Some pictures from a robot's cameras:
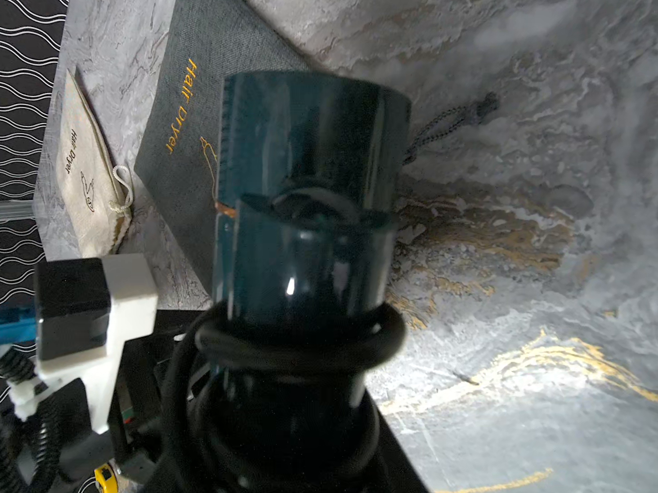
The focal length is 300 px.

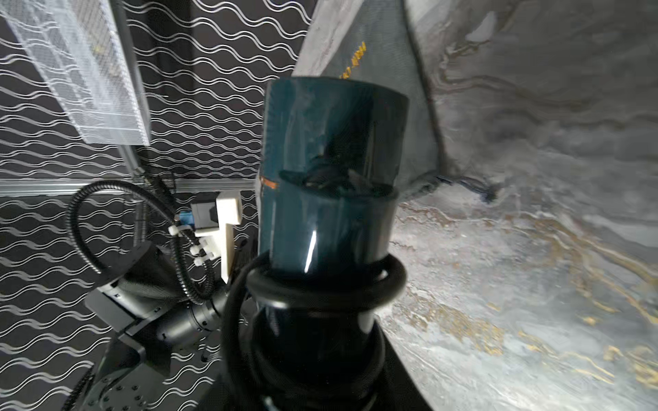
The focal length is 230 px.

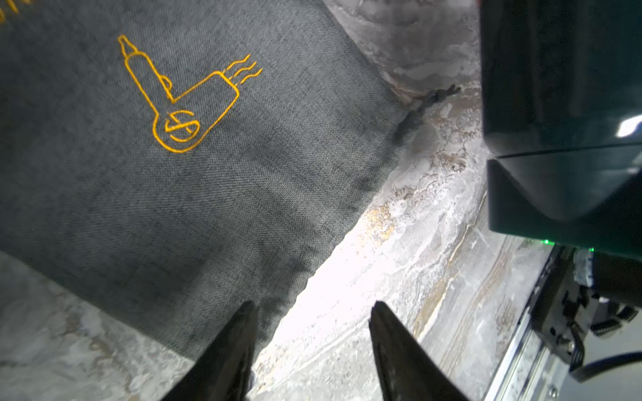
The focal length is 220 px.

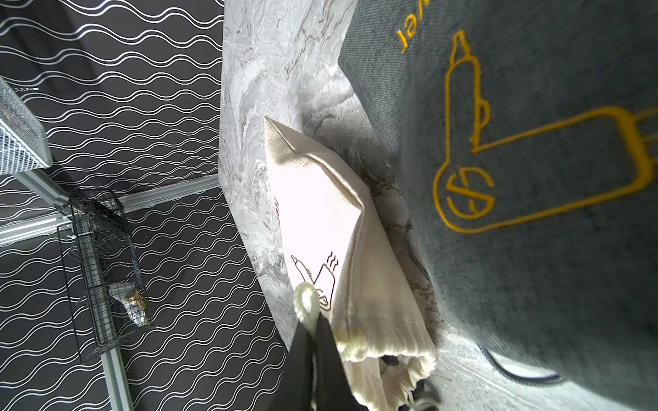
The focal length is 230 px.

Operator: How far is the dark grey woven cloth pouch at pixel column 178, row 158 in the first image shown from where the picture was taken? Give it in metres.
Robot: From where the picture was taken, the dark grey woven cloth pouch at pixel column 178, row 158 in the first image shown is about 0.288 meters away.
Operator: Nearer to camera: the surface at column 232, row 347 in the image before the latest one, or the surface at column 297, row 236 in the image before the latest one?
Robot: Out of the surface at column 232, row 347 in the image before the latest one and the surface at column 297, row 236 in the image before the latest one, closest to the camera is the surface at column 232, row 347 in the image before the latest one.
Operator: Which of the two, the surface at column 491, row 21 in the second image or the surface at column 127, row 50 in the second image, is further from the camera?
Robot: Depth comparison of the surface at column 491, row 21 in the second image and the surface at column 127, row 50 in the second image: the farther is the surface at column 127, row 50 in the second image.
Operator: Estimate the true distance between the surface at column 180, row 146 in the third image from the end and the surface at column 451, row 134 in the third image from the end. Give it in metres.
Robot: The distance from the surface at column 180, row 146 in the third image from the end to the surface at column 451, row 134 in the third image from the end is 0.791 meters.
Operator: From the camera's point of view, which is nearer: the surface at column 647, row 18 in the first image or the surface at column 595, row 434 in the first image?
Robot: From the camera's viewpoint, the closer of the surface at column 647, row 18 in the first image and the surface at column 595, row 434 in the first image is the surface at column 647, row 18 in the first image.
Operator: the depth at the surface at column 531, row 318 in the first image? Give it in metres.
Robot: By my estimate, the surface at column 531, row 318 in the first image is 0.153 meters from the camera.
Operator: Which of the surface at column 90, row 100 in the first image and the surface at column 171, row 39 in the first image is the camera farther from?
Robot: Between the surface at column 90, row 100 in the first image and the surface at column 171, row 39 in the first image, the greater distance from the camera belongs to the surface at column 90, row 100 in the first image.
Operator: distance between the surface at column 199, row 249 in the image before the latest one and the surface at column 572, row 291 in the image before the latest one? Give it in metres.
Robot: The surface at column 572, row 291 in the image before the latest one lies at a distance from the surface at column 199, row 249 in the image before the latest one of about 0.351 meters.
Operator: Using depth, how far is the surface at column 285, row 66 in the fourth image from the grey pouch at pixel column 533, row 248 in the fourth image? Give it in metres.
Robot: The Euclidean distance from the surface at column 285, row 66 in the fourth image to the grey pouch at pixel column 533, row 248 in the fourth image measures 0.292 meters.
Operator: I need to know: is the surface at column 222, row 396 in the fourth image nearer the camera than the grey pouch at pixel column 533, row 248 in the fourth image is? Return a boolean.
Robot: false
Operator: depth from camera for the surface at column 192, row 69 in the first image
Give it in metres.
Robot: The camera is separated from the surface at column 192, row 69 in the first image by 0.255 meters.
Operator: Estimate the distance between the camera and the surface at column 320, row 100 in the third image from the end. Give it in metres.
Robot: The image puts the surface at column 320, row 100 in the third image from the end at a depth of 0.063 meters.
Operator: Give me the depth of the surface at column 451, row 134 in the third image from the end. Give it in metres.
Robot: The surface at column 451, row 134 in the third image from the end appears at a camera distance of 0.214 meters.
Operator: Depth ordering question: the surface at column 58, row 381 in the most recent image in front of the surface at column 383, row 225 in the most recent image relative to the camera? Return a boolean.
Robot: false
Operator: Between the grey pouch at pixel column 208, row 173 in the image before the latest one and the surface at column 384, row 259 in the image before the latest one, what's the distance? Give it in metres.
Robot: distance from the grey pouch at pixel column 208, row 173 in the image before the latest one to the surface at column 384, row 259 in the image before the latest one is roughly 0.133 meters
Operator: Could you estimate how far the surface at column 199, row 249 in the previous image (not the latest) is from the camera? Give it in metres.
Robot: In camera coordinates, the surface at column 199, row 249 in the previous image (not the latest) has a depth of 0.129 meters.
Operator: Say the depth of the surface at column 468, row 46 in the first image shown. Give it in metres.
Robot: The depth of the surface at column 468, row 46 in the first image shown is 0.147 meters.
